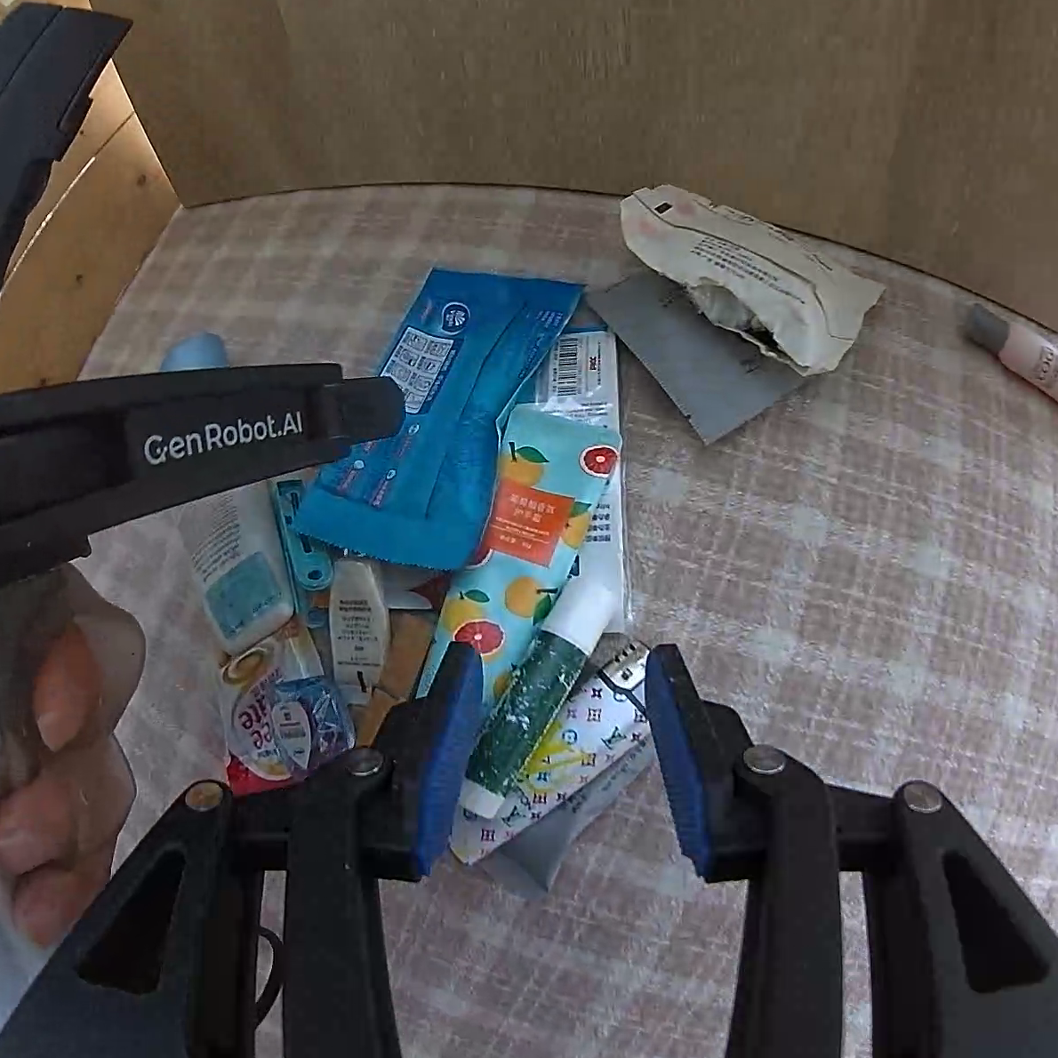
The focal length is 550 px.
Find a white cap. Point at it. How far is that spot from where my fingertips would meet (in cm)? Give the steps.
Where the fingertips would meet: pixel (567, 668), depth ≈ 12.9 cm
White cap: pixel (587, 603), depth ≈ 15.0 cm
Ahead = object depth - fingertip depth = 15.0 - 12.9 = 2.1 cm
Right of the fingertips ≈ 0.6 cm
Down from the fingertips ≈ -1.3 cm
Distance = √(ahead² + right² + down²) = √(2.1² + 0.6² + (-1.3)²) = 2.5 cm
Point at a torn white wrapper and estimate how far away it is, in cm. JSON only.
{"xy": [749, 277], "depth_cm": 16.3}
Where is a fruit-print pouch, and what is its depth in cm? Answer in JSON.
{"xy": [557, 466], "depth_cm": 16.9}
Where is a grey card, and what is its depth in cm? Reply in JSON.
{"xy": [720, 381], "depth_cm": 17.4}
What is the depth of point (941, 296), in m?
0.174
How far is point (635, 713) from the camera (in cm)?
14.5
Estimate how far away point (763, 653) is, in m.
0.153
